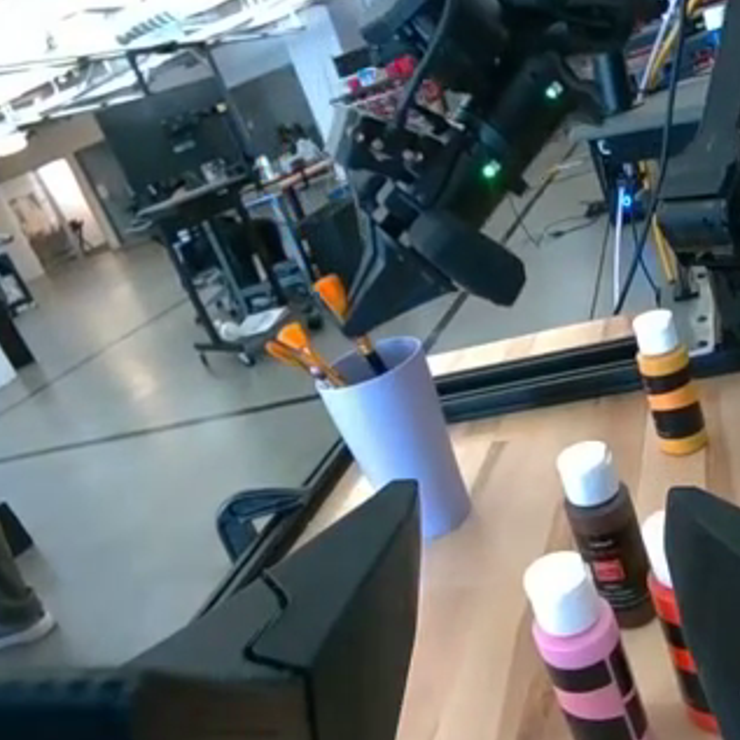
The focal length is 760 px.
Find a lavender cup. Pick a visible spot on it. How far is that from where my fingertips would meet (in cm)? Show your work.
Where the fingertips would meet: at (546, 515), depth: about 11.0 cm
Lavender cup: at (402, 437), depth: about 50.0 cm
Forward = object depth - fingertip depth = 50.0 - 11.0 = 39.0 cm
Right of the fingertips: about -5.8 cm
Down from the fingertips: about 1.7 cm
Total distance = sqrt(forward^2 + right^2 + down^2) = sqrt(39.0^2 + (-5.8)^2 + 1.7^2) = 39.5 cm
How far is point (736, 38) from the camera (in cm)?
56.2
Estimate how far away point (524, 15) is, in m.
0.425
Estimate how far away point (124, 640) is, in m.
2.145
